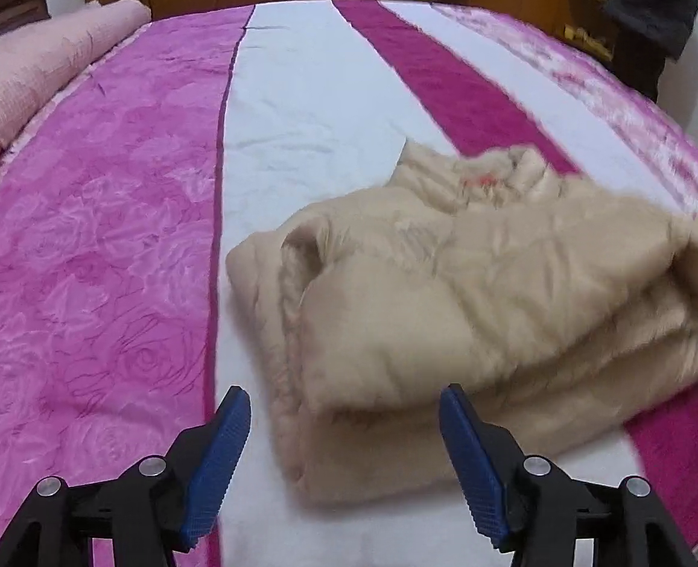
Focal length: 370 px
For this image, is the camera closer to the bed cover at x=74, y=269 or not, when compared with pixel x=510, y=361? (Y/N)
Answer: N.
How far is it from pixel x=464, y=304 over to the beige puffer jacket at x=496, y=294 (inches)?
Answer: My estimate is 0.6 in.
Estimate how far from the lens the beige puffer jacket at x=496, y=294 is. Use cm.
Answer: About 14.9 cm from the camera.
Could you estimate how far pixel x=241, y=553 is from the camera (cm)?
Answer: That's 16.0 cm.
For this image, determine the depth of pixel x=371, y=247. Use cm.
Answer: Looks like 17.6 cm.
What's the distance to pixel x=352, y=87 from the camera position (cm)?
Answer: 51.8 cm, roughly.
